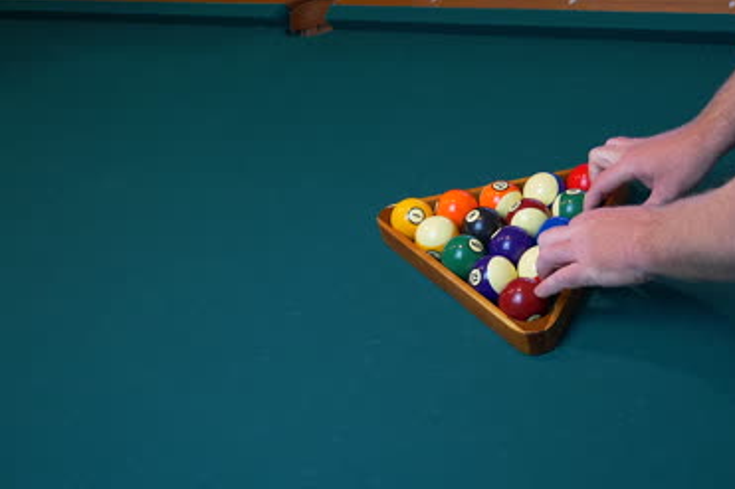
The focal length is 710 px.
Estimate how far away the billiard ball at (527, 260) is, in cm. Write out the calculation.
Endpoints: (534, 245), (532, 278)
Physical size ≈ 4.9 cm
Size in the image = √((534 − 532)² + (278 − 245)²) = 33 px
Distance from the camera = focal length × physical size / size in the image = 710 × 4.9 / 33 = 105.4 cm
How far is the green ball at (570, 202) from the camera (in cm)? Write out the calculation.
Endpoints: (551, 206), (583, 205)
Physical size ≈ 5.3 cm
Size in the image = √((583 − 551)² + (206 − 205)²) = 32 px
Distance from the camera = focal length × physical size / size in the image = 710 × 5.3 / 32 = 117.6 cm
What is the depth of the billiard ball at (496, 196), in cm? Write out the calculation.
Endpoints: (478, 202), (520, 189)
Physical size ≈ 7.7 cm
Size in the image = √((520 − 478)² + (202 − 189)²) = 44 px
Distance from the camera = focal length × physical size / size in the image = 710 × 7.7 / 44 = 124.2 cm
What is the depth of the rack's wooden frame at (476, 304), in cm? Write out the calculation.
Endpoints: (377, 226), (574, 314)
Physical size ≈ 28.8 cm
Size in the image = √((574 − 377)² + (314 − 226)²) = 216 px
Distance from the camera = focal length × physical size / size in the image = 710 × 28.8 / 216 = 94.7 cm
